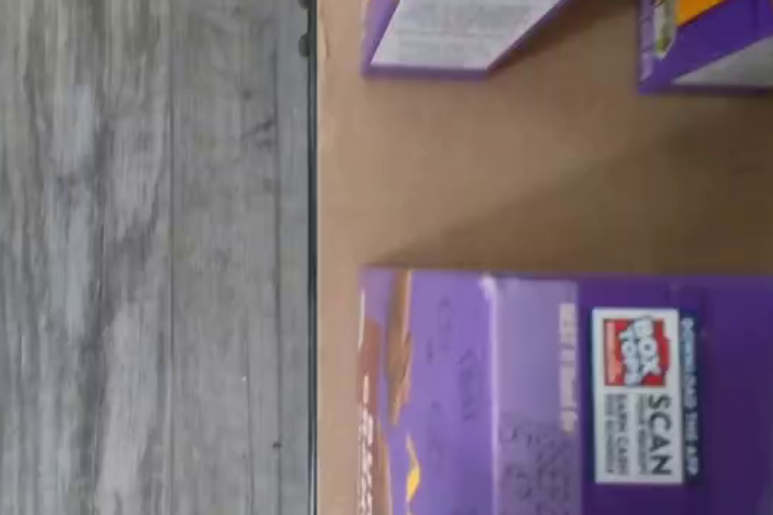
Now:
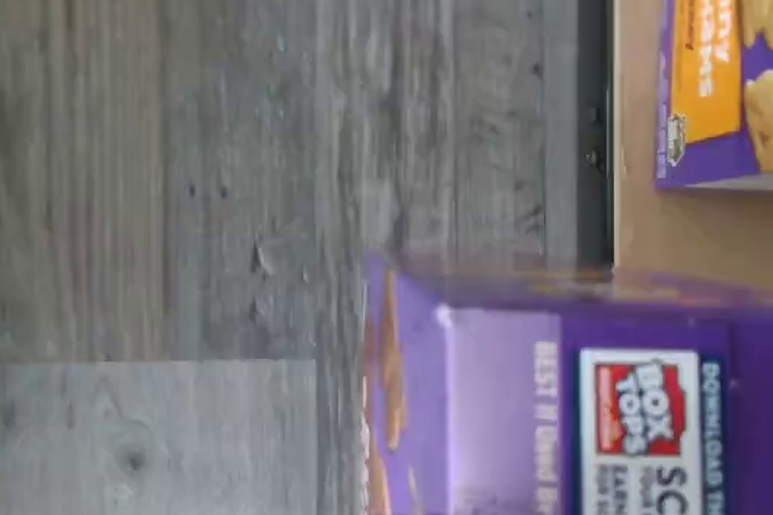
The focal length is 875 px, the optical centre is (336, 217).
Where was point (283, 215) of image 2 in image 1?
out of view
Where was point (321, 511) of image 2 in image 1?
out of view
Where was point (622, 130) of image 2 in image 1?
[323, 7]
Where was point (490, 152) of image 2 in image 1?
[212, 55]
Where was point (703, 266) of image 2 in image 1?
[417, 168]
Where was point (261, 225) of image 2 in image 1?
out of view
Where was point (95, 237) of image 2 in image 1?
out of view
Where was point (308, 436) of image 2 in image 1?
out of view
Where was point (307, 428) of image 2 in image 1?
out of view
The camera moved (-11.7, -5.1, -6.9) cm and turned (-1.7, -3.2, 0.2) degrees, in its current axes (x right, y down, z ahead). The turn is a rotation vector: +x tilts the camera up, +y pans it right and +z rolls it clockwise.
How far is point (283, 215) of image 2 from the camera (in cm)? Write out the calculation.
In image 1: out of view, so can't triangulate
Estimated depth ≈ 46.6 cm
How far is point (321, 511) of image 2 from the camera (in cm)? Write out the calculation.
In image 1: out of view, so can't triangulate
Estimated depth ≈ 46.5 cm
